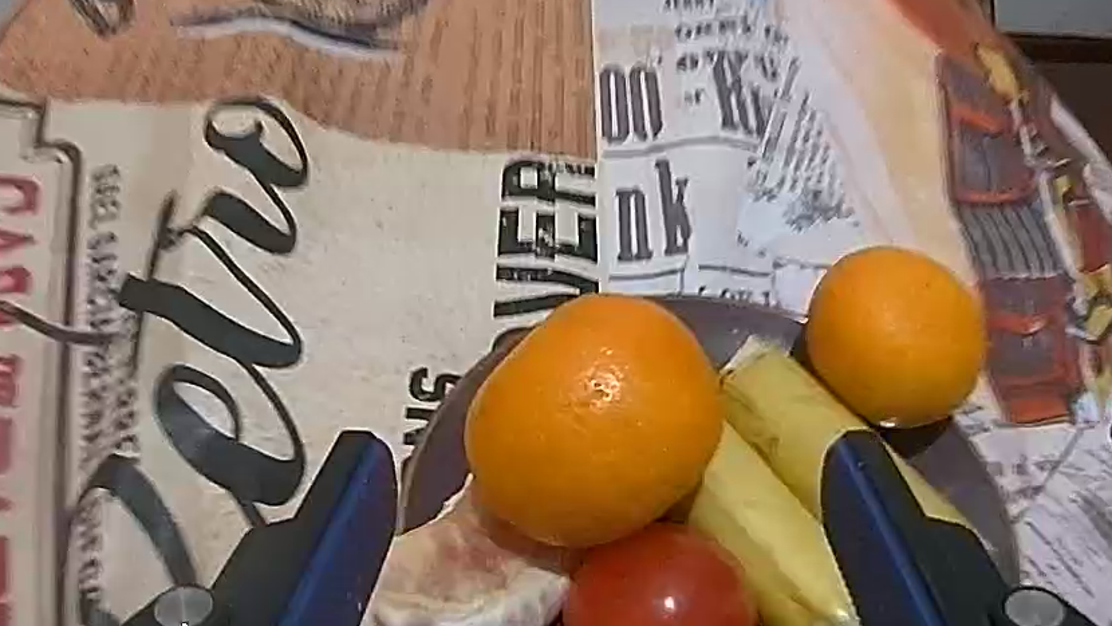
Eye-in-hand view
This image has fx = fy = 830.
Width of the small orange fruit seen at (594, 425) please. Answer in centimetres. Just the number.

6.3

I'd like to know which is nearer the camera: the printed cloth seen at (280, 148) or the small orange fruit seen at (594, 425).

small orange fruit

